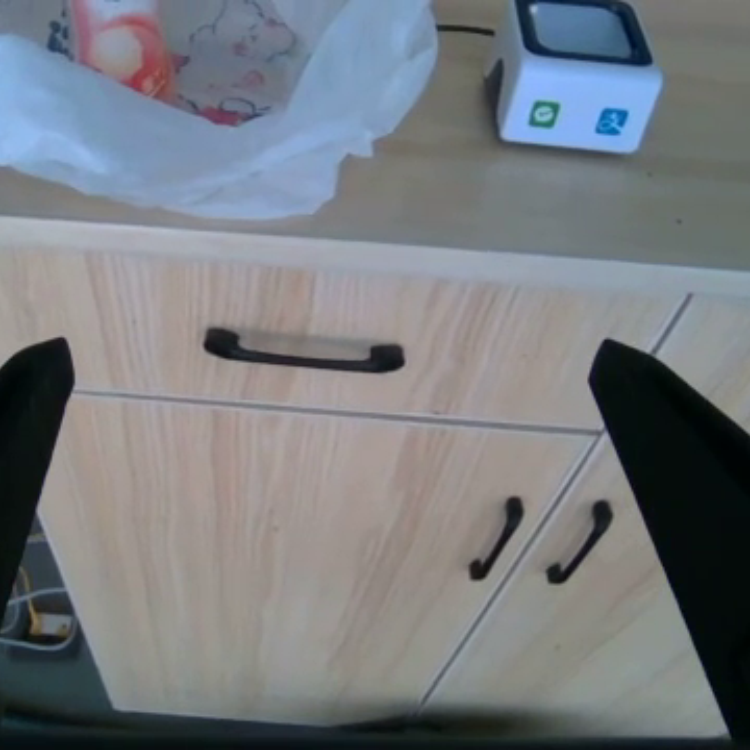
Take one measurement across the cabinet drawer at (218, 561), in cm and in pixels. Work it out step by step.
True size ≈ 43.6 cm
Edges: (55, 549), (494, 583)
Size in the image = √((494 - 55)² + (583 - 549)²) = 440 px
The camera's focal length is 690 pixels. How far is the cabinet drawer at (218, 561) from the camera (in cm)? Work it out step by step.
Distance = focal length · true size / size in the image = 690 · 43.6 / 440 = 68.4 cm
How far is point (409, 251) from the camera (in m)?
0.394
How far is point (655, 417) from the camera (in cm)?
10.9
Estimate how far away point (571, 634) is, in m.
0.764
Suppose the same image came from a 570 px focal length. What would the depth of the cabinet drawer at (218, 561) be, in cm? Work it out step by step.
Distance = focal length · true size / size in the image = 570 · 43.6 / 440 = 56.5 cm
